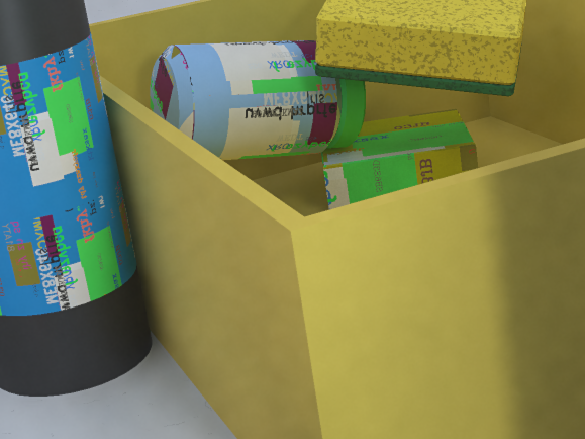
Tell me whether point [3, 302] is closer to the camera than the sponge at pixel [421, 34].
Yep
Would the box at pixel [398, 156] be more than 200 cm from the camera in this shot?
Nope
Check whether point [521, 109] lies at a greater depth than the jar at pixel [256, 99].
Yep
